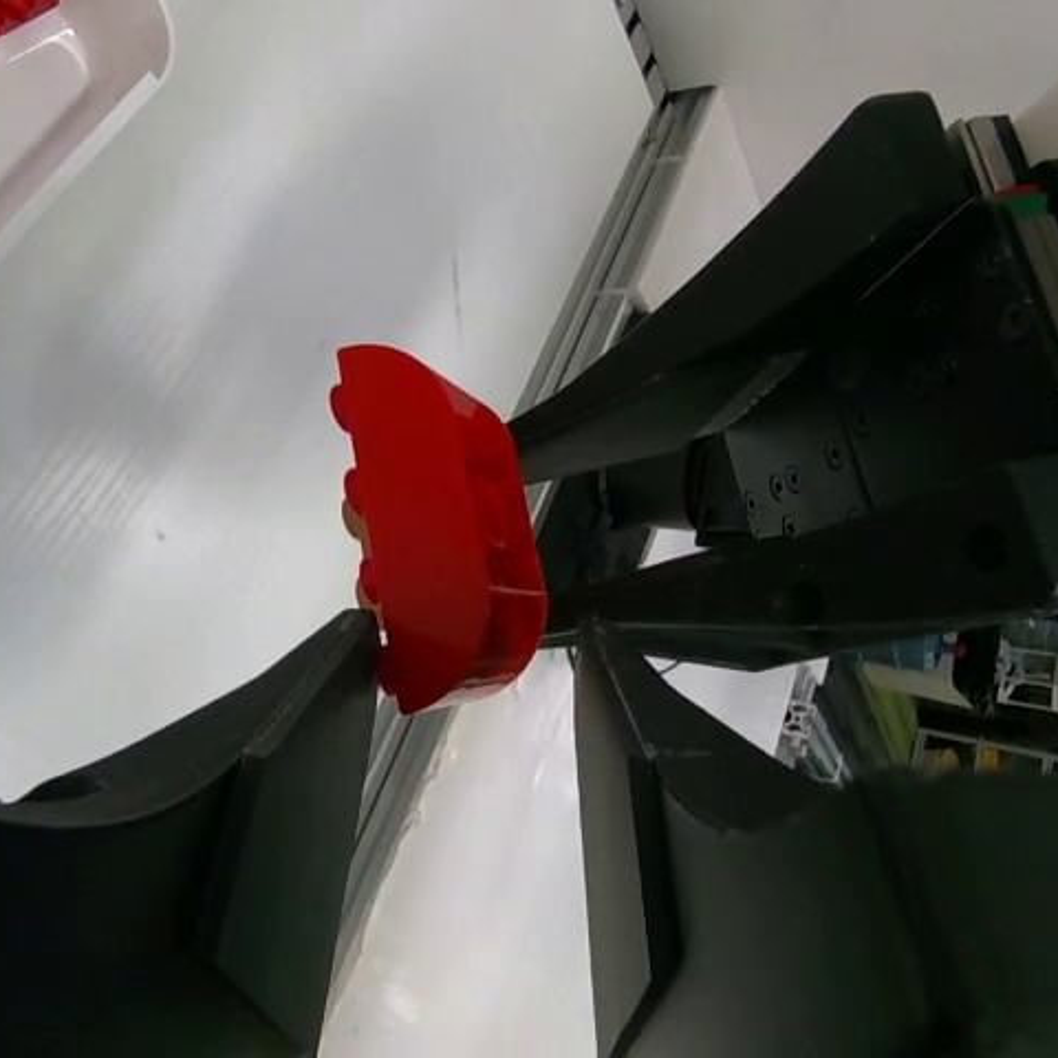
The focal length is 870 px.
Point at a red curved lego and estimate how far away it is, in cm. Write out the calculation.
Pixel: (452, 578)
Edge pixels: (403, 354), (475, 692)
Span in pixels = √((475 − 403)² + (692 − 354)²) = 346 px
Actual span ≈ 5.8 cm
Distance = focal length × actual span / span in pixels = 870 × 5.8 / 346 = 14.6 cm
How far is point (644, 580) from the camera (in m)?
0.166
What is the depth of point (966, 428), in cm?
13.8
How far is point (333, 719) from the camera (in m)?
0.112
